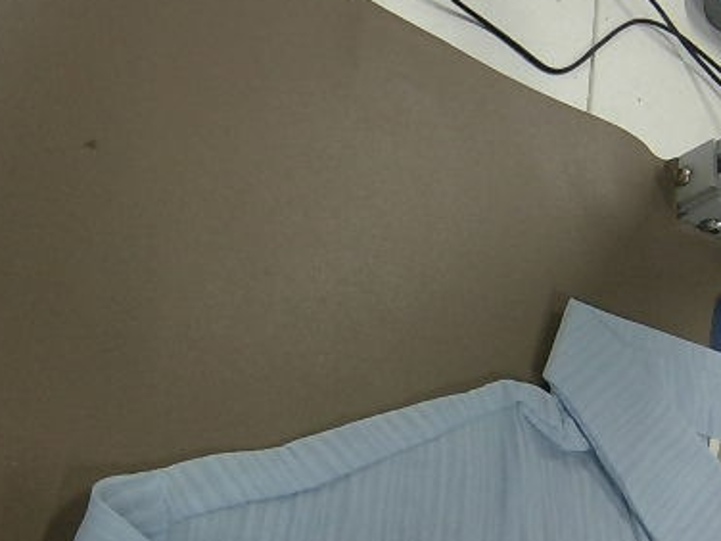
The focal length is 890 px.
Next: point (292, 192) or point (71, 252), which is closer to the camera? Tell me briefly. I'd say point (71, 252).
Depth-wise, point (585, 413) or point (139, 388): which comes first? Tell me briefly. Point (139, 388), by the look of it.
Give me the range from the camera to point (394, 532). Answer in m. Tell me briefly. Looks like 0.288 meters.
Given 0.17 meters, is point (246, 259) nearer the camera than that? no
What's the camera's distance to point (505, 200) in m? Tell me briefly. The camera is 0.364 meters from point (505, 200).
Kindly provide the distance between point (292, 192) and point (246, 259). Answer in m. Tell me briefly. I'd say 0.033 meters.
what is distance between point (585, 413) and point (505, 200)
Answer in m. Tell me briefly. Around 0.089 meters, point to point.
